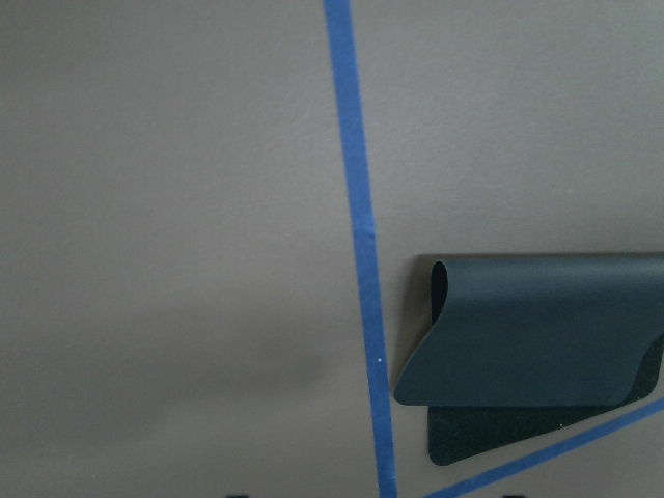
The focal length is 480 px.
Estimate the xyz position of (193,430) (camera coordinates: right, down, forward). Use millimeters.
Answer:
(-59, 77, 202)

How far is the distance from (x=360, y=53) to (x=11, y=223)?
138 millimetres

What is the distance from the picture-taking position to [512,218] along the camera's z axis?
23.2 centimetres

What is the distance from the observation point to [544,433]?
278 mm

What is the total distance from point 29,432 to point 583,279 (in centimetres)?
24.8

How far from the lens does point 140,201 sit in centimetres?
17.1

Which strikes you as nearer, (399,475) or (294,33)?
(294,33)

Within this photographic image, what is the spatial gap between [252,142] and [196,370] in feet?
0.311

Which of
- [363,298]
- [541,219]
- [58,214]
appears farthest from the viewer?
[541,219]

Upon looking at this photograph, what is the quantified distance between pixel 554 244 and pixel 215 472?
0.647ft

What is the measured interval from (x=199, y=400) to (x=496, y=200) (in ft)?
0.526

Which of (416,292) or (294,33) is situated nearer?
(294,33)

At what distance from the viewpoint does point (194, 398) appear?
0.199 m

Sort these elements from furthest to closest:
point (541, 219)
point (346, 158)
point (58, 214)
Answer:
point (541, 219) → point (346, 158) → point (58, 214)

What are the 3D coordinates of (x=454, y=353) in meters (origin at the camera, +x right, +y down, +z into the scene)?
(0.058, 0.050, 0.227)

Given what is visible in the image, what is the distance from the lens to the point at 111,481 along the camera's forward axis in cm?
19.5

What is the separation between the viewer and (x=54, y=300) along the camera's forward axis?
170mm

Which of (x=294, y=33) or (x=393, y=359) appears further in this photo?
(x=393, y=359)

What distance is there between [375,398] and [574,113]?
0.167 m

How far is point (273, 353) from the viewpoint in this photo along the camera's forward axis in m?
0.206

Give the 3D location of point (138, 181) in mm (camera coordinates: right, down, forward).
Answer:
(-69, -23, 169)

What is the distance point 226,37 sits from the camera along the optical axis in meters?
0.167

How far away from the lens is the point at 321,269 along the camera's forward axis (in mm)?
203
